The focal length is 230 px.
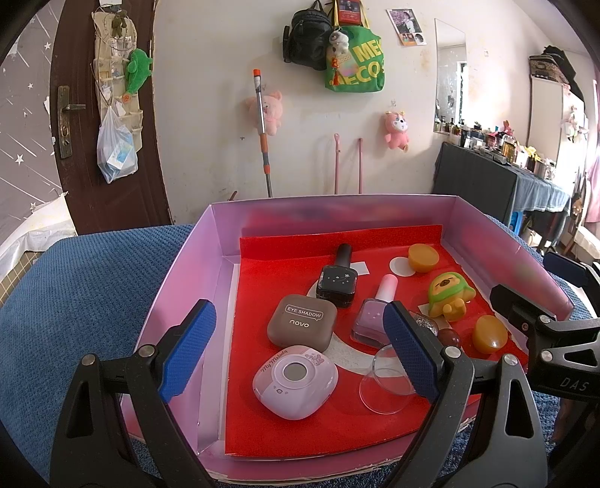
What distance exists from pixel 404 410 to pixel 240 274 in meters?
0.195

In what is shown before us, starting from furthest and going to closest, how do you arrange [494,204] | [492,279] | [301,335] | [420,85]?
[420,85], [494,204], [492,279], [301,335]

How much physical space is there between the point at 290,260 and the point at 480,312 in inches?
8.37

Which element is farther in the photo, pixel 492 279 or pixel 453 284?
pixel 492 279

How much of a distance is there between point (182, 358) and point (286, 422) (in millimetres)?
87

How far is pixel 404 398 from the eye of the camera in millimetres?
119

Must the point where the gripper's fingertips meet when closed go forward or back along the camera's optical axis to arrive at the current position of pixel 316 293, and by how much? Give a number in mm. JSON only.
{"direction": "forward", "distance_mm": 69}

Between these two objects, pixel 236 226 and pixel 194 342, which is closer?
pixel 194 342

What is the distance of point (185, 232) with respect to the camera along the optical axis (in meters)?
0.308

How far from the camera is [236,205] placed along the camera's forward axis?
0.759 ft

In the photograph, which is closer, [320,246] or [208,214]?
[208,214]

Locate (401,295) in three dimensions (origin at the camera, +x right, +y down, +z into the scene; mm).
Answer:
(101, 54, 205)

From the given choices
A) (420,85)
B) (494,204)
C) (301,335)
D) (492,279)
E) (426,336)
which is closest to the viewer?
(426,336)

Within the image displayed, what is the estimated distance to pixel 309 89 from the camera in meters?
1.051

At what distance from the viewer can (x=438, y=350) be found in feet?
0.220

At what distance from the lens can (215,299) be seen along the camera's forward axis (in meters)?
0.204

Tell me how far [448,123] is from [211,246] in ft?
5.486

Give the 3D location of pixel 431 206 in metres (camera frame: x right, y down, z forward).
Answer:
(0.167, -0.042, 0.253)

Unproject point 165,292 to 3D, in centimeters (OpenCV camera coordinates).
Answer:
(-8.2, 3.3, 12.4)

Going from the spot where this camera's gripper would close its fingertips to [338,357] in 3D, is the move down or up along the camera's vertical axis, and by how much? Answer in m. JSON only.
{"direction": "down", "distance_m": 0.053}

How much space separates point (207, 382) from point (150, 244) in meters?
0.231

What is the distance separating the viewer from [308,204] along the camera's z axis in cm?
23.8

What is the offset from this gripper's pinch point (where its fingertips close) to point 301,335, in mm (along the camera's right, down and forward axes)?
(3, 33, 23)

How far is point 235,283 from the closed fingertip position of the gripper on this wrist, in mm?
112

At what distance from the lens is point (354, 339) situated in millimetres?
165

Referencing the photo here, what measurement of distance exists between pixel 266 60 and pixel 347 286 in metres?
1.251

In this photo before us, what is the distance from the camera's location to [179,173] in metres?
1.225
